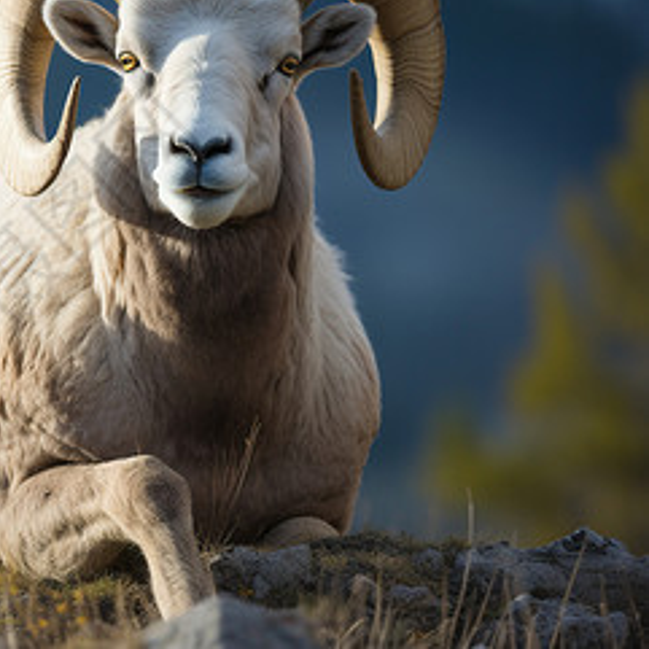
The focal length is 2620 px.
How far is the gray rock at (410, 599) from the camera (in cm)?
1134.8
